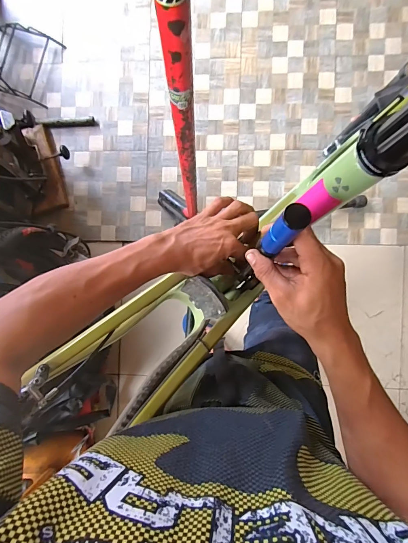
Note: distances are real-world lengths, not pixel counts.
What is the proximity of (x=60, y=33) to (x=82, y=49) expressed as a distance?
11.9cm

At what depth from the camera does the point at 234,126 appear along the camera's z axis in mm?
1413

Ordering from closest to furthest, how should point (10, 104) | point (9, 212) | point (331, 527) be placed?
point (331, 527)
point (9, 212)
point (10, 104)

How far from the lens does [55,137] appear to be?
54.95 inches

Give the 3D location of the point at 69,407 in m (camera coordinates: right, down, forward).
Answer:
(-0.468, 0.480, 1.048)

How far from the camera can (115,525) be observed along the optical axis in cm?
19.2

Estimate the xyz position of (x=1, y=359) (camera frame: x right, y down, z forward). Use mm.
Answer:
(-188, 84, 281)

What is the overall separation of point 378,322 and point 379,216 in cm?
43.7

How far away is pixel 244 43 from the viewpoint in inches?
56.59

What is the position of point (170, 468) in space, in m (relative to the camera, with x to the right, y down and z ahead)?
(-0.030, 0.173, 0.263)

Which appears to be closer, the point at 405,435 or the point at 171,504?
the point at 171,504

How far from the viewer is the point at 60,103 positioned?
1422 millimetres

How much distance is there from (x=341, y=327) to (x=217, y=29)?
1.534 m

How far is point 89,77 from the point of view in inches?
56.36

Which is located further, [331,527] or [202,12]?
[202,12]

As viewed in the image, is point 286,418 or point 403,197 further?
point 403,197

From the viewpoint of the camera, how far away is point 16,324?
30.3 cm

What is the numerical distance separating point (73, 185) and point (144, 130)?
385 mm

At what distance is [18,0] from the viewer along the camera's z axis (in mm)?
1463

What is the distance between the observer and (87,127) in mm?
1415

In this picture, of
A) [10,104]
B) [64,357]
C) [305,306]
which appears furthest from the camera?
[10,104]

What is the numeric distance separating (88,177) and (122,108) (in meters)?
0.325

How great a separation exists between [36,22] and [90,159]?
24.12 inches
